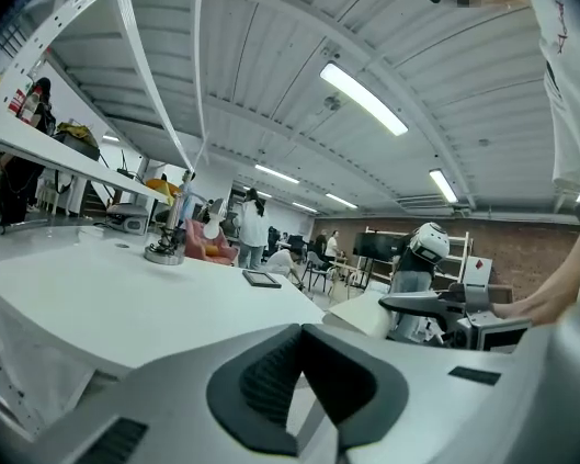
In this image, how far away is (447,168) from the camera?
195.5cm

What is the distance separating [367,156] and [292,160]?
5.823ft

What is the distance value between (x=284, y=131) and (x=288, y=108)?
1.529 feet

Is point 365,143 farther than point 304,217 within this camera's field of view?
No

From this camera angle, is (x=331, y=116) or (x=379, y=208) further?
(x=379, y=208)

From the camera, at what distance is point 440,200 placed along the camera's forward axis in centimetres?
302.2

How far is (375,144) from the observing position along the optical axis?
2.38 m

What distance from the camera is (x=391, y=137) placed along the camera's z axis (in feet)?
6.81

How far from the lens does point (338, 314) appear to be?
0.499 feet

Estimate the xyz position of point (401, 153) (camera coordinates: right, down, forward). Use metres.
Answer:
(1.858, -1.354, 2.305)

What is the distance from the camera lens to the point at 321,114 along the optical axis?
84.13 inches

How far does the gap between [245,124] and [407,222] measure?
183.89 inches

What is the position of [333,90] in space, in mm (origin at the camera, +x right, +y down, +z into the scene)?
(509, -1741, 1640)

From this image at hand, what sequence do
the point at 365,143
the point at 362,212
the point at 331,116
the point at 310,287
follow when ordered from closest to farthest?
the point at 331,116 < the point at 365,143 < the point at 310,287 < the point at 362,212

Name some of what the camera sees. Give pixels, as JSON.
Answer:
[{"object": "white counter", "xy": [116, 302]}]

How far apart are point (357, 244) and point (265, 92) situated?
13.345 feet

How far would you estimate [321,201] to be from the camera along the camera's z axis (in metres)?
4.98

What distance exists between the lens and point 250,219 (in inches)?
84.20
